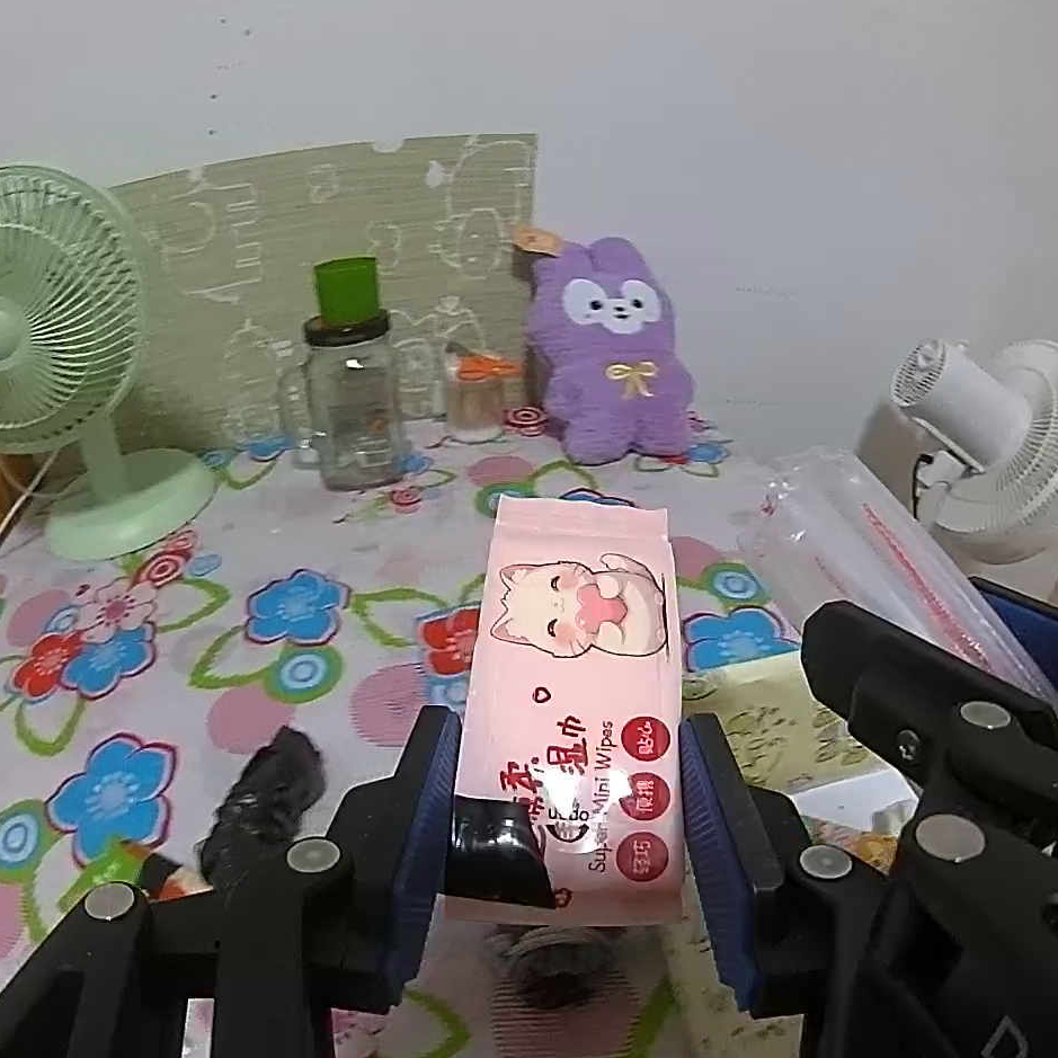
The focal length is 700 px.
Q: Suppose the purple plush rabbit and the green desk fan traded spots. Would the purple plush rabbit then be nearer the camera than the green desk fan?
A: yes
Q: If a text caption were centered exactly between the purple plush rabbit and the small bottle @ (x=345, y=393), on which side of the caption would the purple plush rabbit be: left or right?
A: right
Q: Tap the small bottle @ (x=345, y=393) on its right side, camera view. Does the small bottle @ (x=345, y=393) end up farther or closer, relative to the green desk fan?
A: closer
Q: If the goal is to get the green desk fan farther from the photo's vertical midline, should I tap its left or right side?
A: right
